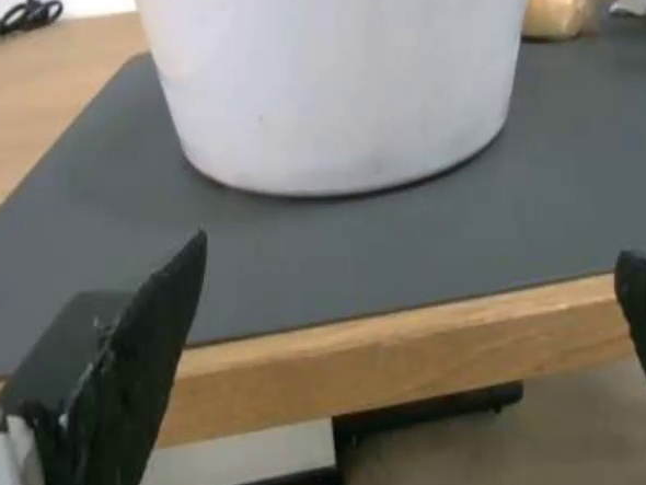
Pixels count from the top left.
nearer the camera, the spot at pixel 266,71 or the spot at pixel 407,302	the spot at pixel 407,302
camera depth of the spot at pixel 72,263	23.1 cm
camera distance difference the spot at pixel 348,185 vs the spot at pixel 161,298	12.9 cm
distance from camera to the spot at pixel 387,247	21.3 cm
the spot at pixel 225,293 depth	20.4 cm
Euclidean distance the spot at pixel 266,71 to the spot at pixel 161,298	12.3 cm
